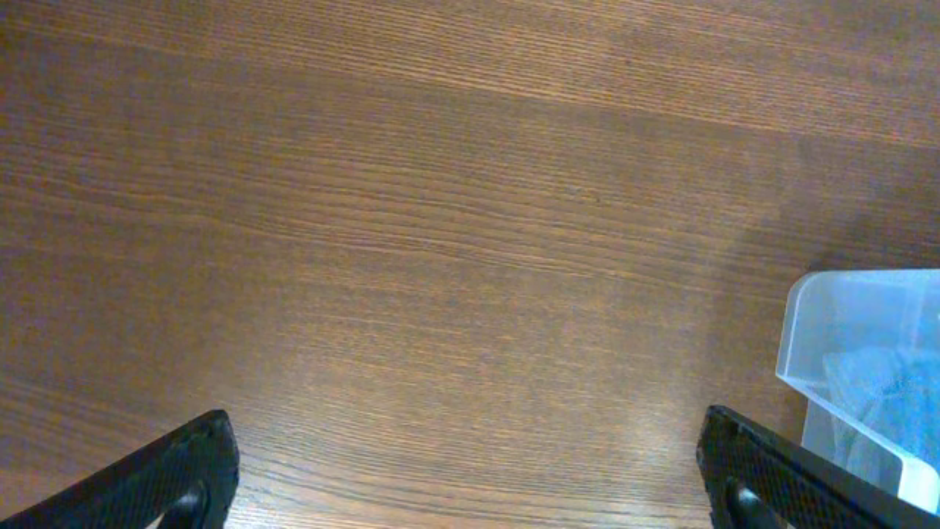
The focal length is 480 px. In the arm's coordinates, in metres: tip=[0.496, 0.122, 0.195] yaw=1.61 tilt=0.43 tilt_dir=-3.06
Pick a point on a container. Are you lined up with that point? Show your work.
Container: at (859, 343)
Where the gripper would land: (476, 312)
Offset right in the image: about 0.235 m
Offset up in the image: about -0.016 m
Image right, in the arm's axes = (cos(yaw), sin(yaw)) = (cos(1.61), sin(1.61)) = (-0.039, 0.999)
Image up, in the arm's axes = (-sin(yaw), cos(yaw)) = (-0.999, -0.039)
Move = offset right * image right + offset up * image up = 0.235 * (-0.039, 0.999) + (-0.016) * (-0.999, -0.039) = (0.007, 0.235) m
Goal = tip + move = (0.496, 0.122) + (0.007, 0.235) = (0.503, 0.357) m
Distance to move = sqrt(0.007^2 + 0.235^2) = 0.235 m
Lined up (within 0.02 m)? 0.235 >= 0.02, so no
